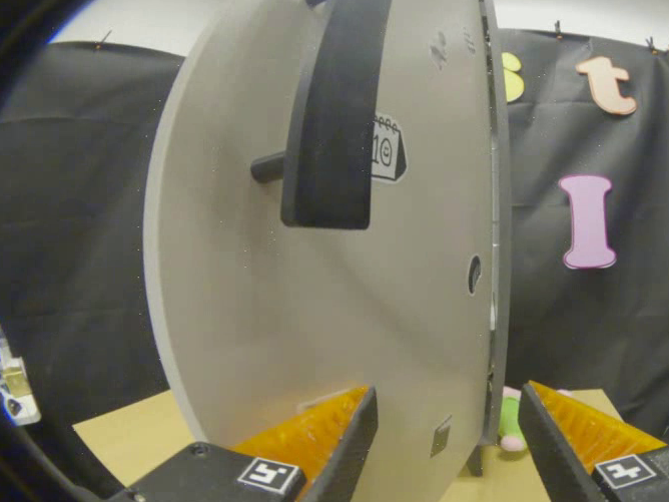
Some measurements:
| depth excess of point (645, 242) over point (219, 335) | 44.0 cm |
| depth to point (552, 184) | 71.3 cm |
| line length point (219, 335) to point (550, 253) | 85.6 cm |
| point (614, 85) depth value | 57.5 cm |
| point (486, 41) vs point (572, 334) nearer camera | Point (486, 41) |
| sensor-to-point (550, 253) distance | 71.5 cm |
